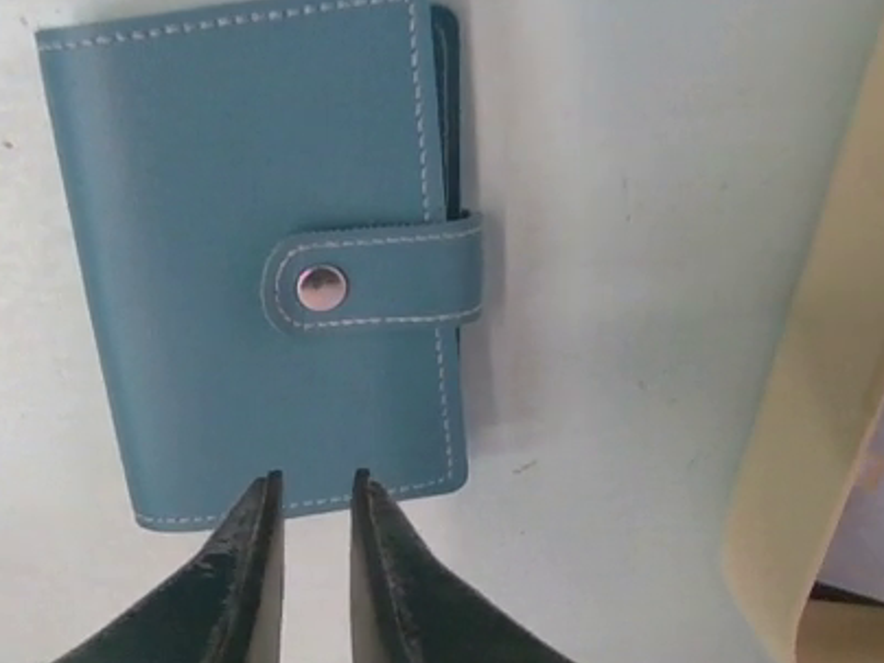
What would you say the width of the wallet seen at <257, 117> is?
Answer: Around 7.8 cm across.
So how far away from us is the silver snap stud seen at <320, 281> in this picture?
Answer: The camera is 18.0 cm from the silver snap stud seen at <320, 281>.
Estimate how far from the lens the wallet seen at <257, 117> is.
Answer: Its depth is about 17.1 cm.
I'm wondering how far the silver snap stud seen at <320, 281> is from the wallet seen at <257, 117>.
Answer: 3.2 cm or so.
